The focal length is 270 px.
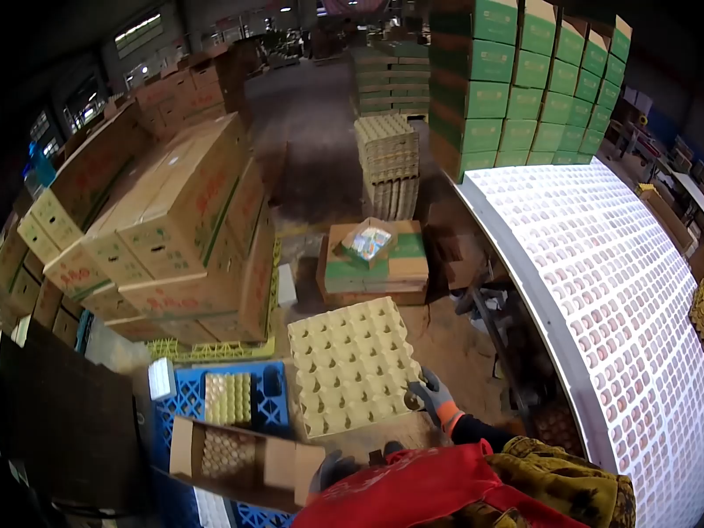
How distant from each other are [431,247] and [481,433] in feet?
3.93

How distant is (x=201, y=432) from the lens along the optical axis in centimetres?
107.8

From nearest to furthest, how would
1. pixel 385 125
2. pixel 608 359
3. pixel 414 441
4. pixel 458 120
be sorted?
1. pixel 608 359
2. pixel 458 120
3. pixel 414 441
4. pixel 385 125

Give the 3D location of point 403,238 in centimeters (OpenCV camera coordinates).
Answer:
(28.0, -13.6, 144.6)

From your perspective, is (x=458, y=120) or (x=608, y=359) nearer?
(x=608, y=359)

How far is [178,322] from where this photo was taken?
1.31 m

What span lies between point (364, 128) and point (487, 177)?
0.76 meters

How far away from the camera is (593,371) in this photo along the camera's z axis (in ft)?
1.65

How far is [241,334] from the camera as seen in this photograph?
1.44 m

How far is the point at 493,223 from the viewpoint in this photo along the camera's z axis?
0.96 m

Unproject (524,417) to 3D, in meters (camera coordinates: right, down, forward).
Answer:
(0.788, 0.712, 0.917)

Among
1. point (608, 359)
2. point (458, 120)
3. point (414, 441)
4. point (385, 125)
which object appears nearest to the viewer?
point (608, 359)

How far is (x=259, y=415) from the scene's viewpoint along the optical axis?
124.0 cm

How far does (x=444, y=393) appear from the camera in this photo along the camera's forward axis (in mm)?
477

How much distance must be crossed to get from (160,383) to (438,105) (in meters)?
2.22

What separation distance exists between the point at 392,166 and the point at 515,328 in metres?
1.25

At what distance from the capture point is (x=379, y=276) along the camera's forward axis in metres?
1.33

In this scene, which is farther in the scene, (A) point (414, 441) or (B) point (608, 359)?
(A) point (414, 441)

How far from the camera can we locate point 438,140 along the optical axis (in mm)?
1142

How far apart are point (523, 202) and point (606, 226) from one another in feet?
1.63

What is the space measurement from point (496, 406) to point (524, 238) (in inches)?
40.09

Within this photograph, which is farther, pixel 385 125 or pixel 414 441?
pixel 385 125

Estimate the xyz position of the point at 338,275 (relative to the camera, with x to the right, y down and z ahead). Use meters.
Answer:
(-0.070, 0.056, 1.359)
